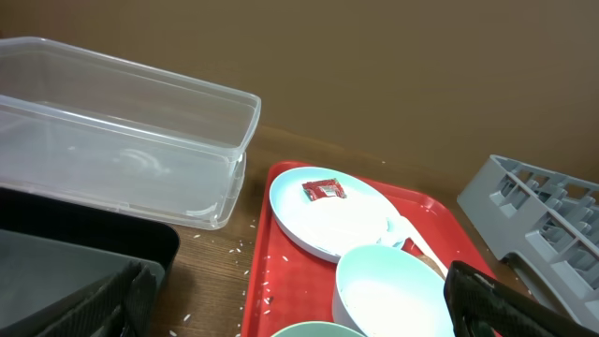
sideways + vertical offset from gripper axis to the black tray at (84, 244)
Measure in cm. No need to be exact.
19 cm to the left; 11 cm down.
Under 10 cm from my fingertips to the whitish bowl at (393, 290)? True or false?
false
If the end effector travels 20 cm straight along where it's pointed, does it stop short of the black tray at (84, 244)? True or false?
false
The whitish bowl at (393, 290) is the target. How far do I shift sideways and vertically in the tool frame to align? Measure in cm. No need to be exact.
9 cm to the right; 17 cm down.
